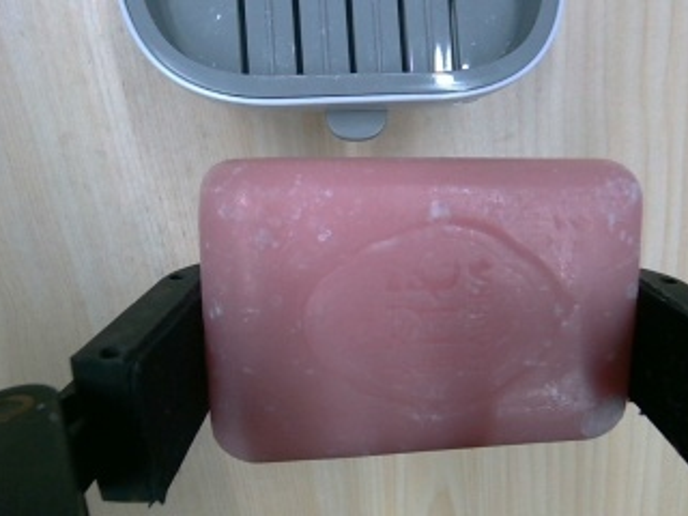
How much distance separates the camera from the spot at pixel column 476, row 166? It's roughly 74 mm from the lens.
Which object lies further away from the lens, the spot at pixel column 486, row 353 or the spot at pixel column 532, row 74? It's the spot at pixel column 532, row 74.
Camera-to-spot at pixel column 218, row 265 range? 75 mm, roughly.
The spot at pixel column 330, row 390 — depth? It's roughly 78 mm from the lens.
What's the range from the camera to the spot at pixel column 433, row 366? The camera is 77 mm from the spot at pixel column 433, row 366.
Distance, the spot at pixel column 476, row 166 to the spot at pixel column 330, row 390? It's about 44 mm.
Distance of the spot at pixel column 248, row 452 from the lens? It's roughly 81 mm from the lens.
